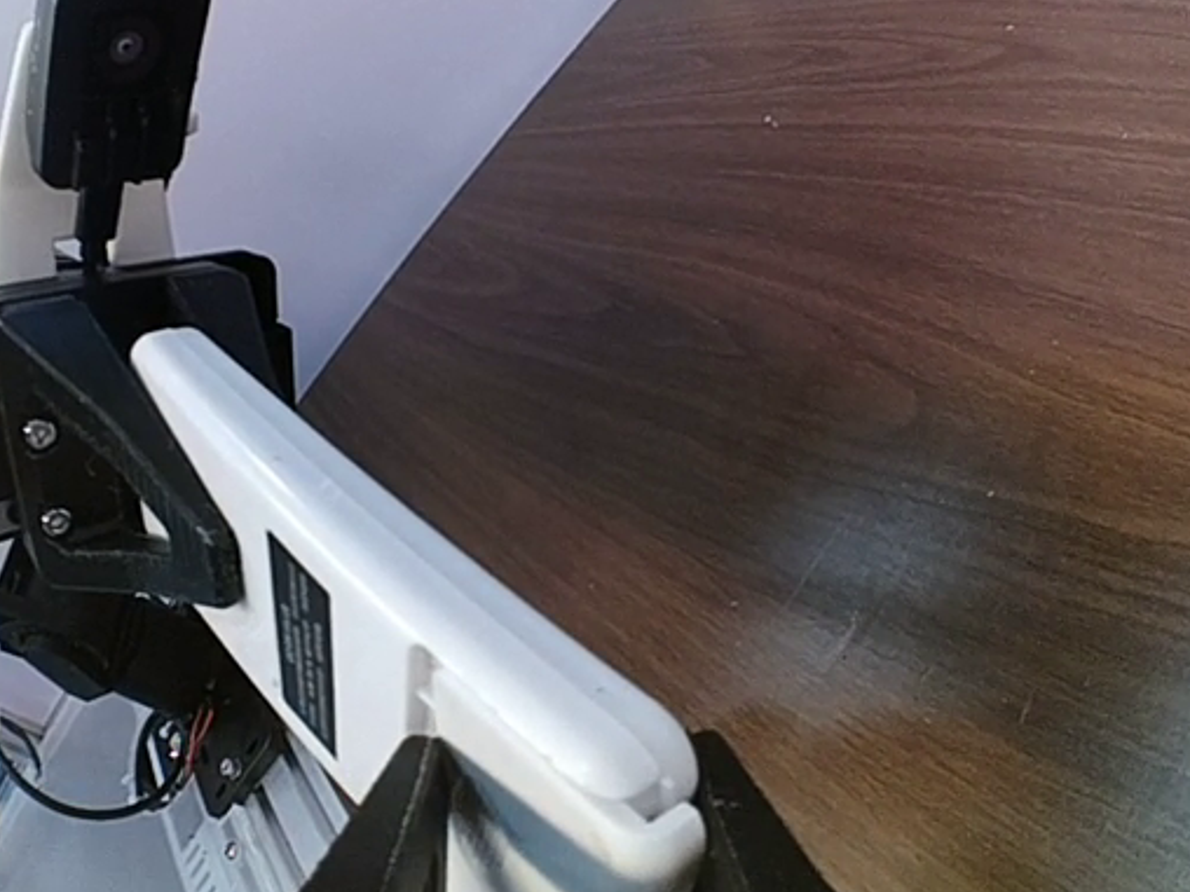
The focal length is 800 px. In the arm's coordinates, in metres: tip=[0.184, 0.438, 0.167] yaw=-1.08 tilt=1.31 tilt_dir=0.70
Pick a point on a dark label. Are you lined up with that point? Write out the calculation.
Dark label: pixel (305, 619)
Spot straight below the gripper: (560, 771)
Gap right in the image ≈ -0.025 m
Gap up in the image ≈ 0.020 m
Image right, in the arm's axes = (cos(yaw), sin(yaw)) = (cos(-1.08), sin(-1.08)) = (0.471, -0.882)
Image up, in the arm's axes = (-sin(yaw), cos(yaw)) = (0.882, 0.471)
Move = gap right × image right + gap up × image up = -0.025 × (0.471, -0.882) + 0.020 × (0.882, 0.471) = (0.006, 0.031) m
New position = tip + move = (0.184, 0.438) + (0.006, 0.031) = (0.190, 0.469) m
Length of the move = √(0.006² + 0.031²) = 0.032 m
Lined up (within 0.02 m)? 0.032 ≥ 0.02, so no
